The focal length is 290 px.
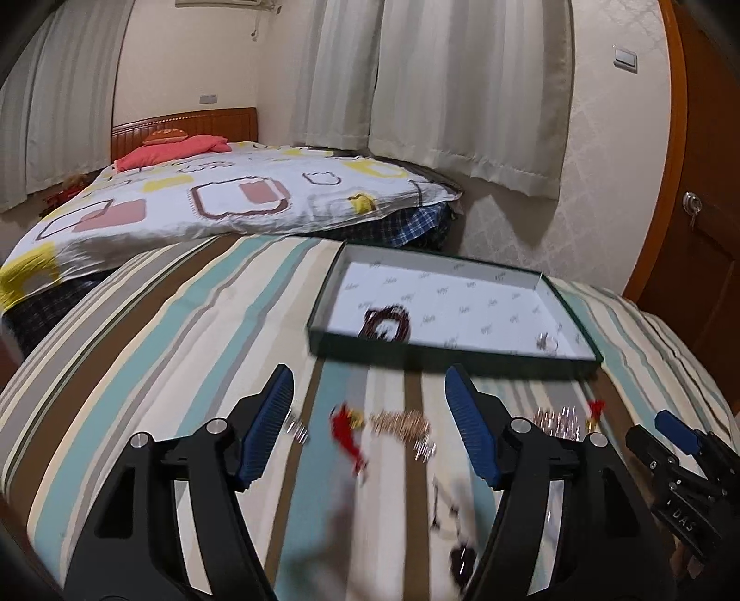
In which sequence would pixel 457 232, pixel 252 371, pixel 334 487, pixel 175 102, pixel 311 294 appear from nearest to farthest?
pixel 334 487, pixel 252 371, pixel 311 294, pixel 457 232, pixel 175 102

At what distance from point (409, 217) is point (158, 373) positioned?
2.772ft

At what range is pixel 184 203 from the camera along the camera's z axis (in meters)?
0.540

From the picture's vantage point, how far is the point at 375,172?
956 millimetres

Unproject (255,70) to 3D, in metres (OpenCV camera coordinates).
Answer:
(-1.096, -2.156, 1.885)

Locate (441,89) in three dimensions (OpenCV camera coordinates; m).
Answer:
(0.249, -0.733, 0.785)

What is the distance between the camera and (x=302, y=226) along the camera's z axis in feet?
2.202

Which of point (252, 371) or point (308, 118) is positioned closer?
point (252, 371)

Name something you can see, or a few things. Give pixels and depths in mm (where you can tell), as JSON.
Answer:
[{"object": "rose-gold bracelet", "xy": [558, 421]}, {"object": "patterned quilt", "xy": [222, 198], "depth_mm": 600}, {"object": "dark heart pendant", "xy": [462, 561]}, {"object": "dark red bead bracelet", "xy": [386, 323]}, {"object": "dark green tray", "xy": [443, 358], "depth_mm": 247}]

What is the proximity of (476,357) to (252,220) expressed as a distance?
0.546 metres

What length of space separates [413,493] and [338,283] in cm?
27.4

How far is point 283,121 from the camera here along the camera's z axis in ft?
6.242

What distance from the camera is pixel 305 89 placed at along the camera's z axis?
1.345 metres

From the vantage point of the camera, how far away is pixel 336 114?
3.901 ft

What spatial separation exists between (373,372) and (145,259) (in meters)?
0.444

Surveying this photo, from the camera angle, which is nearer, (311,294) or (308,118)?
(311,294)

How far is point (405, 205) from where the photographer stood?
0.881 m

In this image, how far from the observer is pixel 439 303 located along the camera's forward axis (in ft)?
1.190
